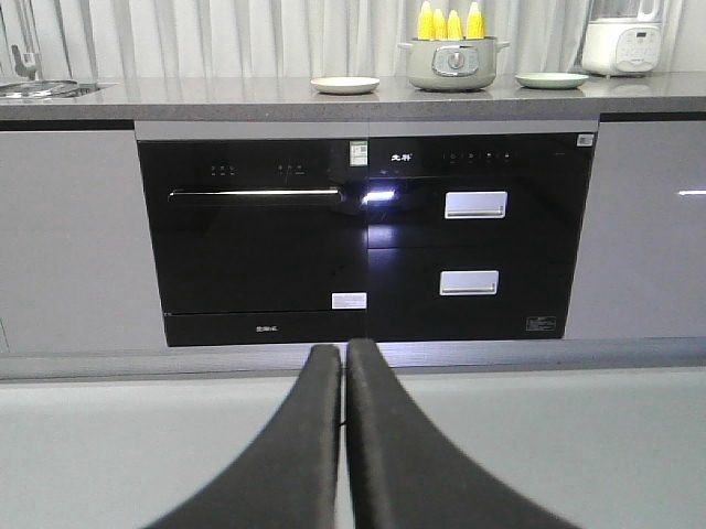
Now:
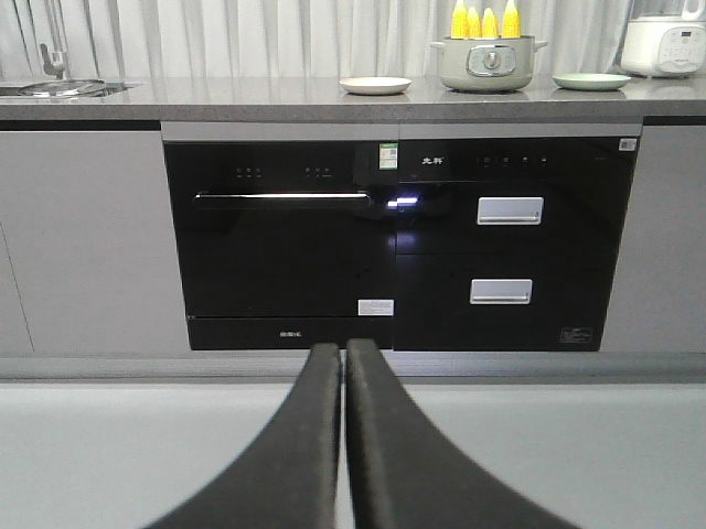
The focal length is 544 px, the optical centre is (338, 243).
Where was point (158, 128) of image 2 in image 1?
[131, 127]
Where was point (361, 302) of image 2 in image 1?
[335, 296]
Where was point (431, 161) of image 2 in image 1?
[400, 158]
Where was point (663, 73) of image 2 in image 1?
[620, 72]
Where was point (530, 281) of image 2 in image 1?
[496, 272]
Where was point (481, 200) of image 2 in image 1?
[448, 194]
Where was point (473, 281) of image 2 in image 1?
[443, 273]
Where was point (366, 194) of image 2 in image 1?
[338, 190]
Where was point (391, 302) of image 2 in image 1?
[363, 295]
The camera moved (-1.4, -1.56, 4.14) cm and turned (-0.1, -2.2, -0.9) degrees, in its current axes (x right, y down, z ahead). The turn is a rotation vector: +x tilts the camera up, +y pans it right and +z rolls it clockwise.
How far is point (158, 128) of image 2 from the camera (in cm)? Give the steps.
Match in image 1: (131, 127)
Lens distortion: small
Without the rotation = (131, 127) rotated by (0.1, 2.2, 0.9) degrees = (156, 125)
Disparity in y = 125 - 128 = -3 px, too small to triangulate
Estimated depth ≈ 133.3 cm
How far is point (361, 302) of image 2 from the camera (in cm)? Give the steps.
Match in image 1: (335, 296)
Lens distortion: small
Without the rotation = (335, 296) rotated by (0.1, 2.2, 0.9) degrees = (355, 295)
Disparity in y = 295 - 302 = -7 px, too small to triangulate
Estimated depth ≈ 151.9 cm
